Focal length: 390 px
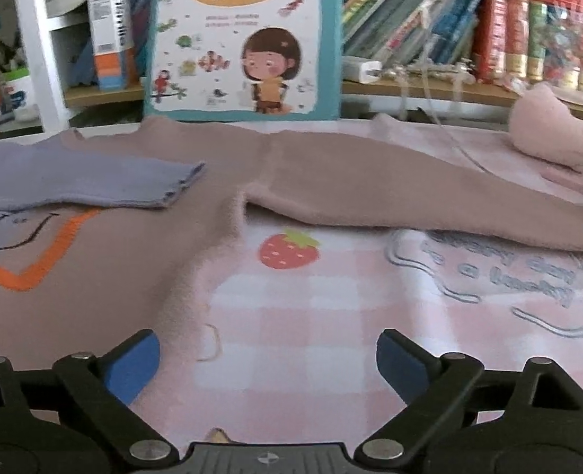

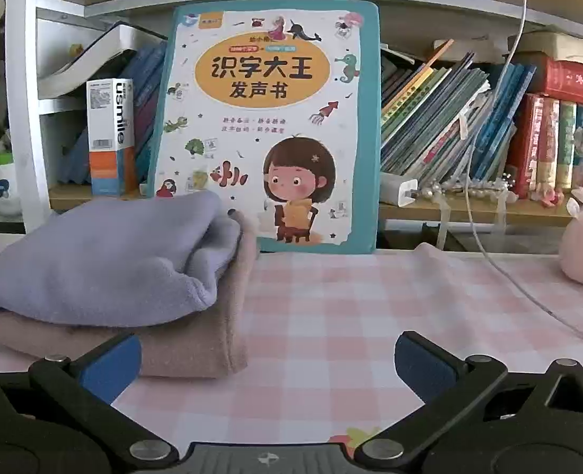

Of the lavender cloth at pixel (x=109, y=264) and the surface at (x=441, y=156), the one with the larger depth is the surface at (x=441, y=156).
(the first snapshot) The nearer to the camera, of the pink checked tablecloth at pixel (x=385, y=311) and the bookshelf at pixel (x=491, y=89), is the pink checked tablecloth.
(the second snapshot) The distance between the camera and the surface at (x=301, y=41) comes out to 0.39 metres.
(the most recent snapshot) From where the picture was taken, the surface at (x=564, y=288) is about 0.32 metres away.
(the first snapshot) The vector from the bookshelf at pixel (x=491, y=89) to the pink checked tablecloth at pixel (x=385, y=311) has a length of 0.43 metres.
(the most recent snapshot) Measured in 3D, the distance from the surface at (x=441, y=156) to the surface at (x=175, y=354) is 0.40 metres.
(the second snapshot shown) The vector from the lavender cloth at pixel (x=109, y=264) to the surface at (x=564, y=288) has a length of 0.39 metres.
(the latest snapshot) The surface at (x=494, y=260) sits 0.38 metres from the camera.
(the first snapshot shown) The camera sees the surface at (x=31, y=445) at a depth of 0.05 metres.
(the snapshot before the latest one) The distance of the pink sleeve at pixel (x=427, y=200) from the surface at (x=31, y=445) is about 0.28 metres.
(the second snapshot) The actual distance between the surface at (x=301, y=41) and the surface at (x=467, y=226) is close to 0.28 metres.
